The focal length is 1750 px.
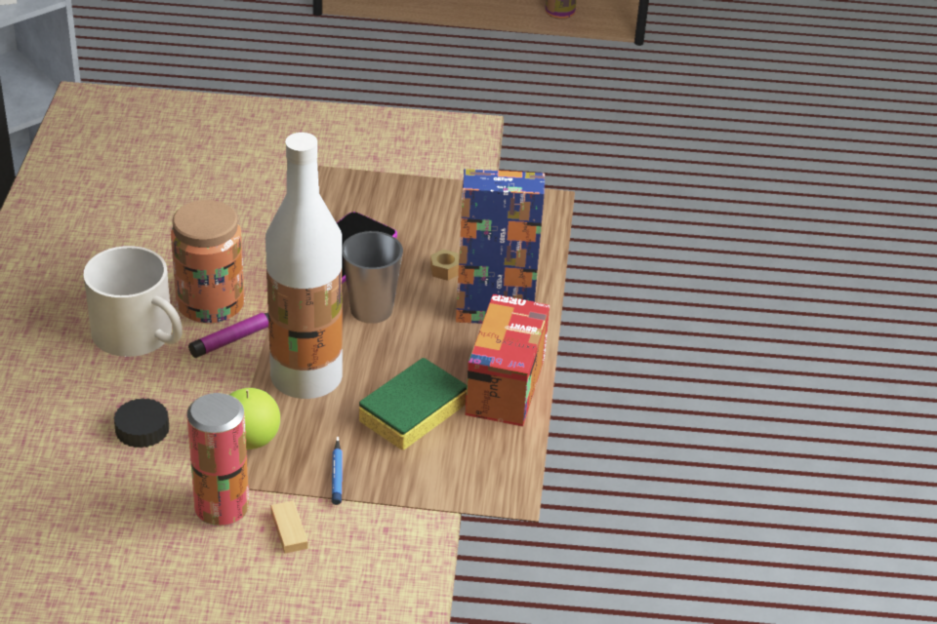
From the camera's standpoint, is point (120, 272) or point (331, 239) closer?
point (331, 239)

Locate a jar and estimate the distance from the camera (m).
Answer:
(207,261), 1.865 m

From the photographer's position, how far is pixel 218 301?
1.903 metres

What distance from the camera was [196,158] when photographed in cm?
216.4

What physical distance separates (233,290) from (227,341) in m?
0.059

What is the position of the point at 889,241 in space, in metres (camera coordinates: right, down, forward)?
(0.776, -0.130, 3.229)

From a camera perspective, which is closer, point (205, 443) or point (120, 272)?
point (205, 443)

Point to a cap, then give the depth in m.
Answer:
(142, 422), 1.778 m

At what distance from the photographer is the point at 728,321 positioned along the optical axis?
303.4 centimetres

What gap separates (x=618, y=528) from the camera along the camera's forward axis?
2.649 m

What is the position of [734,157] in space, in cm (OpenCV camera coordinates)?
(51.8, -30.1, 341.4)

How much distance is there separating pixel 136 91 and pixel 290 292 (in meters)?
0.640

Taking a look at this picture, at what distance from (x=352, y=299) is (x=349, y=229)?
0.504 ft

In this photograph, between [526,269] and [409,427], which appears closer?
[409,427]

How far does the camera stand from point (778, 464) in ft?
9.088

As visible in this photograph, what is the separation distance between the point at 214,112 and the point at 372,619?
2.814 ft

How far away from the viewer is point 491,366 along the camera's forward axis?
1.778 meters

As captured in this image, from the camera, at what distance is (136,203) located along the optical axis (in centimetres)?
208.9

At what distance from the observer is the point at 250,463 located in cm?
176.4
